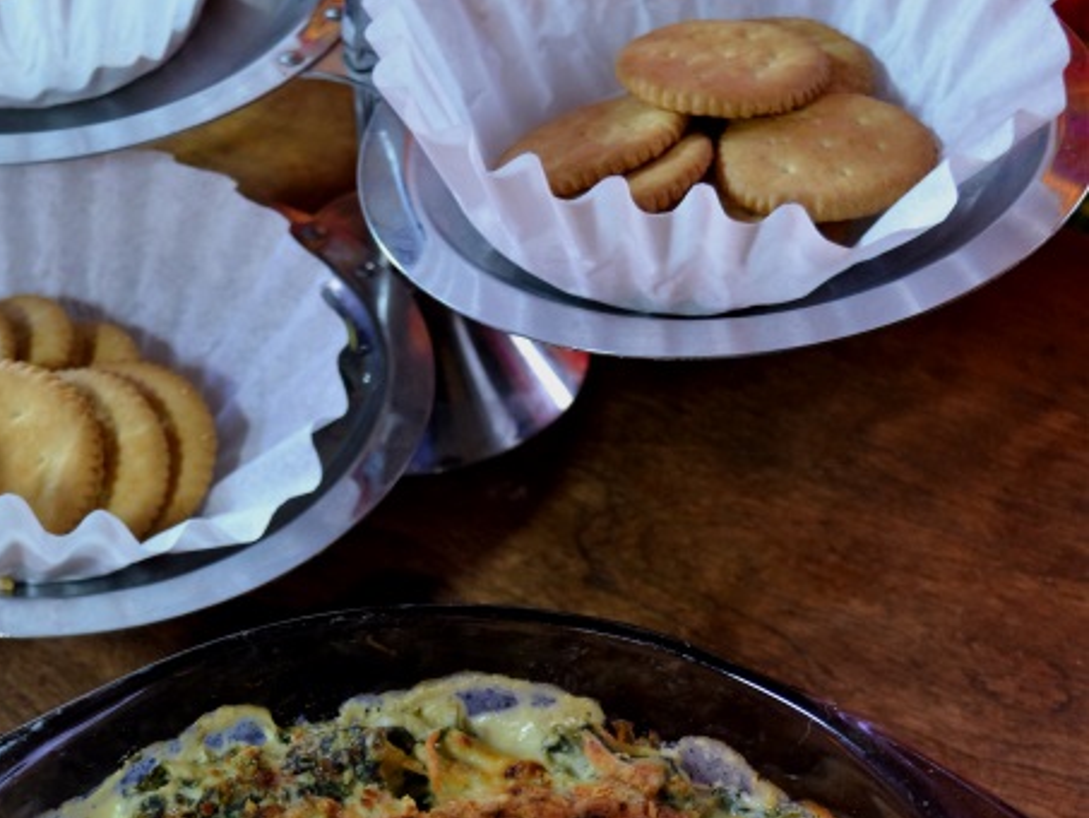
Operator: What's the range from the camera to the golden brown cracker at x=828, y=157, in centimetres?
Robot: 69.6 centimetres
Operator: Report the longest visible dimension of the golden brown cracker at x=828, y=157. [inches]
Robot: 2.0 inches
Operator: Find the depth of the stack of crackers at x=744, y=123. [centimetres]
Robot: 70.9 centimetres
